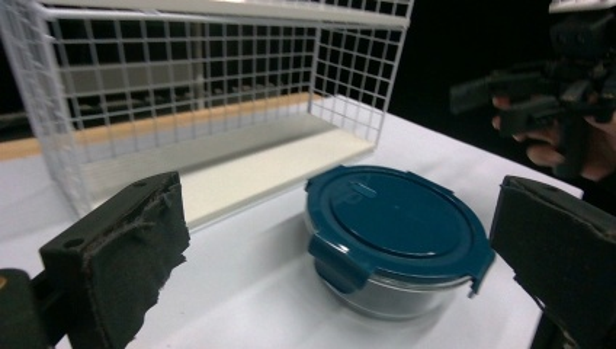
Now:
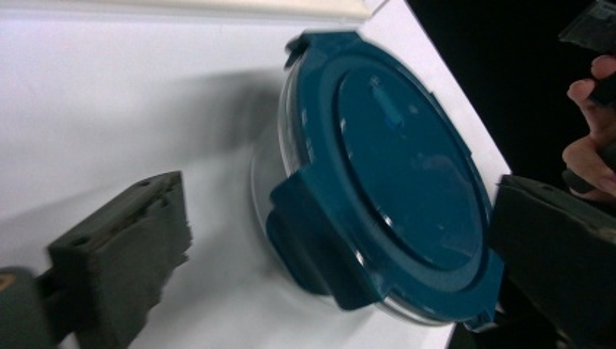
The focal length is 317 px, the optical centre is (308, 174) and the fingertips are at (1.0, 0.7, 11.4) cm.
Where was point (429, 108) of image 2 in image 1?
[403, 179]
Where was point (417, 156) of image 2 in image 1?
[394, 207]
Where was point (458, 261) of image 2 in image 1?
[443, 250]
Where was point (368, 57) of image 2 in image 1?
[350, 173]
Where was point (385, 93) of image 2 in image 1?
[363, 184]
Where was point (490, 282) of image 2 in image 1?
[477, 254]
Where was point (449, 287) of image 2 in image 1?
[436, 263]
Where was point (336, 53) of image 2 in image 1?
[327, 181]
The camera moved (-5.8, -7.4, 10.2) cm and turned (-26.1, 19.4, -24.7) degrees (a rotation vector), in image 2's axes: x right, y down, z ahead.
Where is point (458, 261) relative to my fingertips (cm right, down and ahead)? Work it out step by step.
In image 1: (443, 250)
Lens distortion: small
Corrected for the turn = (443, 250) rotated by (26.1, -19.4, 24.7) degrees = (318, 129)
Disparity in x = 318 - 458 = -140 px
Pixels from centre = 318 - 308 = 10 px
Depth = (focal length * move right - pixels from centre * move ahead) / disparity = (317 * (-5.8) - 10 * 10.2) / (-140) = (-1838.6 - 102) / (-140) = -1940.6 / (-140) = 13.9 cm
Right of the camera = (x - centre x) * depth / focal length = (458 - 308) * 13.9 / 317 = 6.6 cm
Down from the camera = (y - centre y) * depth / focal length = (261 - 174) * 13.9 / 317 = 3.8 cm
Offset = (right, down, depth) - fingertips = (6.6, 3.8, 13.9) - (1.0, 0.7, 11.4) = (5.6, 3.1, 2.5) cm
Between the fingers? no
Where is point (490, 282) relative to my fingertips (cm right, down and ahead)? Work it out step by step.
In image 1: (477, 254)
Lens distortion: small
Corrected for the turn = (477, 254) rotated by (26.1, -19.4, 24.7) degrees = (341, 143)
Disparity in x = 341 - 490 = -149 px
Pixels from centre = 341 - 308 = 33 px
Depth = (focal length * move right - pixels from centre * move ahead) / disparity = (317 * (-5.8) - 33 * 10.2) / (-149) = (-1838.6 - 336.6) / (-149) = -2175.2 / (-149) = 14.6 cm
Right of the camera = (x - centre x) * depth / focal length = (490 - 308) * 14.6 / 317 = 8.4 cm
Down from the camera = (y - centre y) * depth / focal length = (282 - 174) * 14.6 / 317 = 5.0 cm
Offset = (right, down, depth) - fingertips = (8.4, 5.0, 14.6) - (1.0, 0.7, 11.4) = (7.4, 4.3, 3.2) cm
Between the fingers? no
